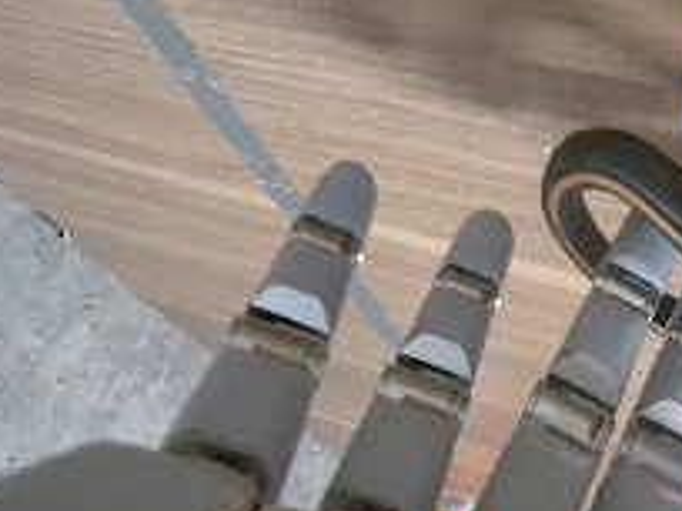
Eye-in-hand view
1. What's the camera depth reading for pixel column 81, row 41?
11.9 inches
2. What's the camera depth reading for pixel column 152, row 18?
10.5 inches
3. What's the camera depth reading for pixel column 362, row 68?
9.1 inches
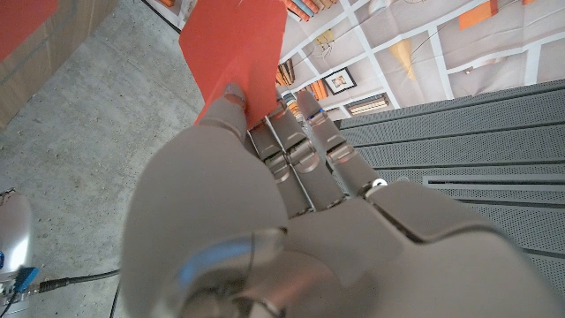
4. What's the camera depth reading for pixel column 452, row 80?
23.8 inches
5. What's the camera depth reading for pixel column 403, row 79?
25.9 inches
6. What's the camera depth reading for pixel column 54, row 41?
18.4 inches
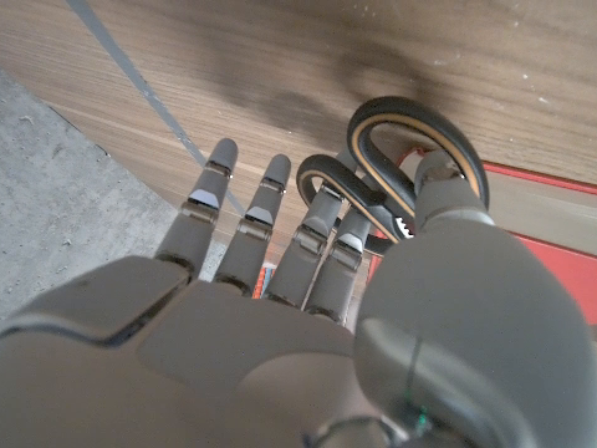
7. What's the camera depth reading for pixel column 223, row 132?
9.3 inches
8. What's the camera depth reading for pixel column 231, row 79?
6.9 inches
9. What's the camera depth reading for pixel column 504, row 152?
5.4 inches
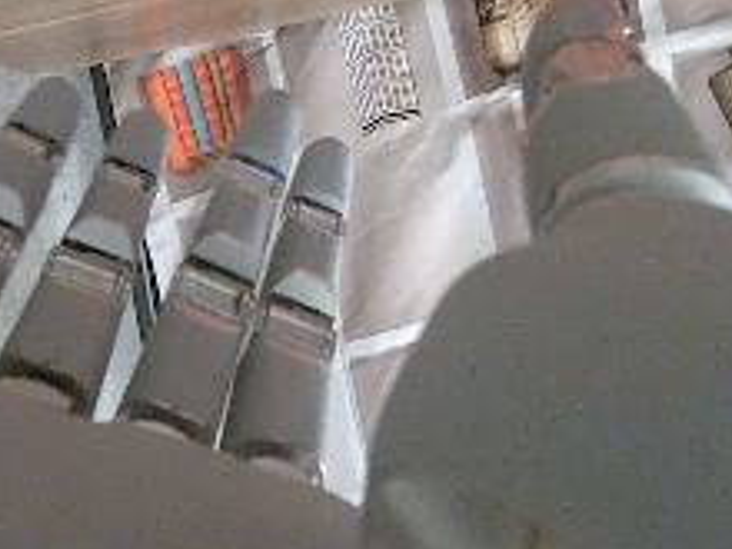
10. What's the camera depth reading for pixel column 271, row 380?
4.5 inches
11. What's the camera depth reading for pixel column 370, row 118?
31.2 inches
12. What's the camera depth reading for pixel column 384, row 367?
32.5 inches
